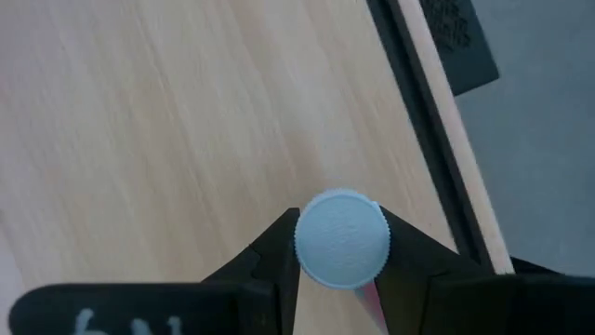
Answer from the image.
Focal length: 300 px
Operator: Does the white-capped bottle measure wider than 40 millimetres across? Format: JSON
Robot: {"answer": false}
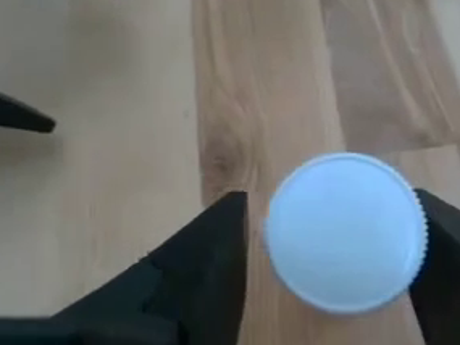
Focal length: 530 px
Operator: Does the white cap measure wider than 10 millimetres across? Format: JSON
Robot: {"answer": true}
